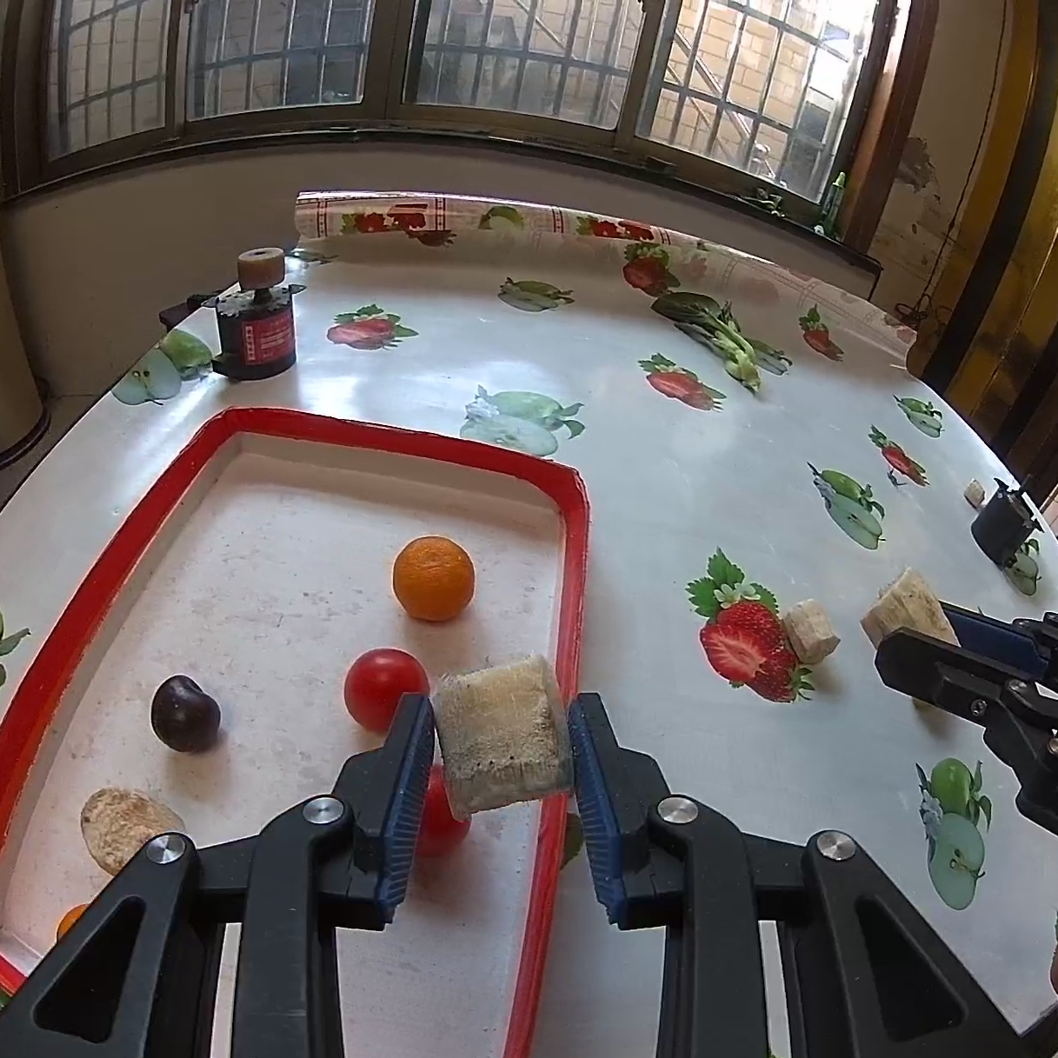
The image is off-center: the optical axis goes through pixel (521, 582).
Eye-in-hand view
Input: Find the beige chunk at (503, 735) in the camera frame (x forward, y right, z down) and report its coordinates in millimeters.
Output: (104, 1, 33)
